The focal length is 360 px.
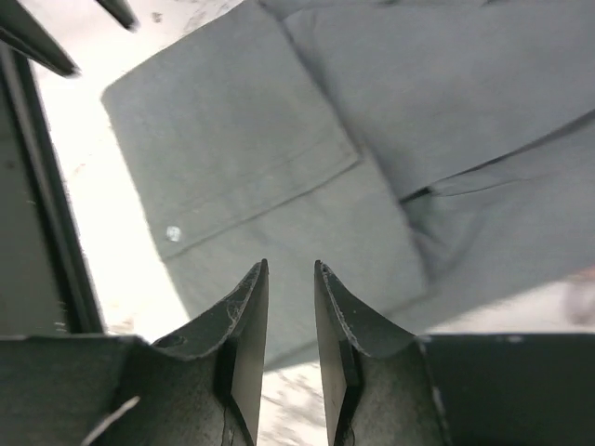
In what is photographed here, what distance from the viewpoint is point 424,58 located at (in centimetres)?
24.2

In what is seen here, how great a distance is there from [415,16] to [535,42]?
0.076 m

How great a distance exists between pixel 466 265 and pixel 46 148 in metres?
0.374

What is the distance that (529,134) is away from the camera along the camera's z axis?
219 mm

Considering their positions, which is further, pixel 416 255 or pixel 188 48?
pixel 188 48

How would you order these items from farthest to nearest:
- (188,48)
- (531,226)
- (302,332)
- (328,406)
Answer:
(188,48) > (302,332) > (531,226) > (328,406)

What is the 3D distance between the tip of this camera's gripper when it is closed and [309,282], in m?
0.115

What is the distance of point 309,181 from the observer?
26.3 centimetres

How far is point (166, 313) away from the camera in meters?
0.300

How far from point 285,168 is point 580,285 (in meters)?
0.202

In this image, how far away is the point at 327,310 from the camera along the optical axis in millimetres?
99

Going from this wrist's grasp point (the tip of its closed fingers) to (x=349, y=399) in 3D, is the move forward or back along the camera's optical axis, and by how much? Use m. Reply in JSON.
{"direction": "back", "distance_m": 0.085}

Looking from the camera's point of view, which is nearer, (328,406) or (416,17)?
(328,406)

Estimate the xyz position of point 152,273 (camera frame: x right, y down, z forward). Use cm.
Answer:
(-12.1, 4.2, 30.5)

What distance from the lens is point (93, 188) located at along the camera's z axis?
32.3cm

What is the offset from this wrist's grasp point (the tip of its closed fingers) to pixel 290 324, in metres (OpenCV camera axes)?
(-0.002, 0.054, 0.118)

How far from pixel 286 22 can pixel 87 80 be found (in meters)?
0.190

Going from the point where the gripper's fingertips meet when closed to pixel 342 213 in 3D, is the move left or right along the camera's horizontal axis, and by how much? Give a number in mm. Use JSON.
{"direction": "right", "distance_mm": 35}

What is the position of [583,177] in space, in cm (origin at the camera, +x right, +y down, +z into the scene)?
(16.7, -2.7, 20.9)

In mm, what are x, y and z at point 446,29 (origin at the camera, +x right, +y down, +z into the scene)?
(100, -129, 238)

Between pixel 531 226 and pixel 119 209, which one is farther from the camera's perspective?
pixel 119 209

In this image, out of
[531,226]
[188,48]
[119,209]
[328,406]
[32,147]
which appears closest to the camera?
[328,406]

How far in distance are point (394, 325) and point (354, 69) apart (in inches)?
8.53

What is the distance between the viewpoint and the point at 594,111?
200 millimetres

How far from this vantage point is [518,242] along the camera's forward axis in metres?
0.227

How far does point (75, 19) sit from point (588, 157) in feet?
1.364

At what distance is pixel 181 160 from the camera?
27.8 cm
